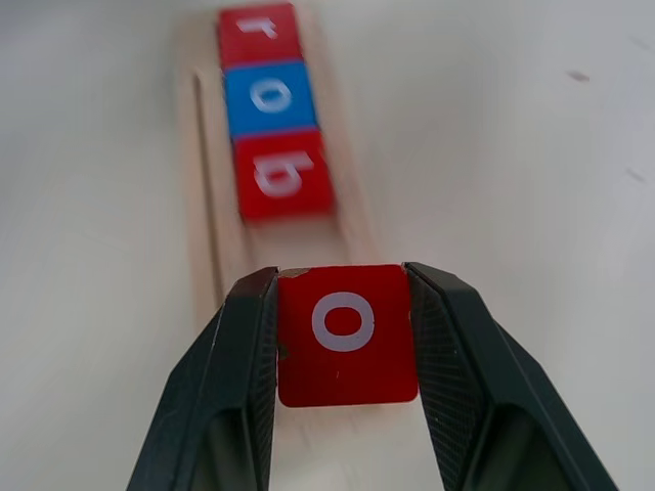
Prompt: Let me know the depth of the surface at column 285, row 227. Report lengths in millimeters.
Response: 132 mm.

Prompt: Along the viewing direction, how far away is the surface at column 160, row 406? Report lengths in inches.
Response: 2.4 in.

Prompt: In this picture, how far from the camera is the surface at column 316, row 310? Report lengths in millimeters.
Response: 92 mm.

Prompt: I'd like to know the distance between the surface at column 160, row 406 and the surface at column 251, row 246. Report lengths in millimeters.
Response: 74 mm.

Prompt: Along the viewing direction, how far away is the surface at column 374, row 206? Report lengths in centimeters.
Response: 13.8 cm.

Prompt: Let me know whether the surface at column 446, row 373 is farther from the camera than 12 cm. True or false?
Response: False.

